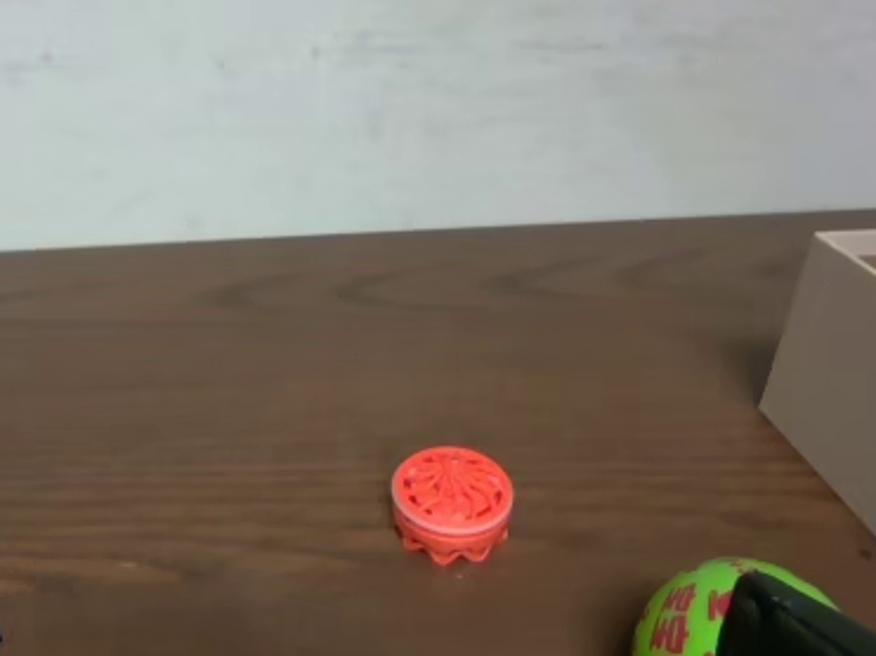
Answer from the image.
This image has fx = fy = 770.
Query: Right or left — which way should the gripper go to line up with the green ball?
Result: right
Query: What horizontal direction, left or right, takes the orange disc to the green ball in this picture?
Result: right
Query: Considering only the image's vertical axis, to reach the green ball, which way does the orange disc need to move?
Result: down
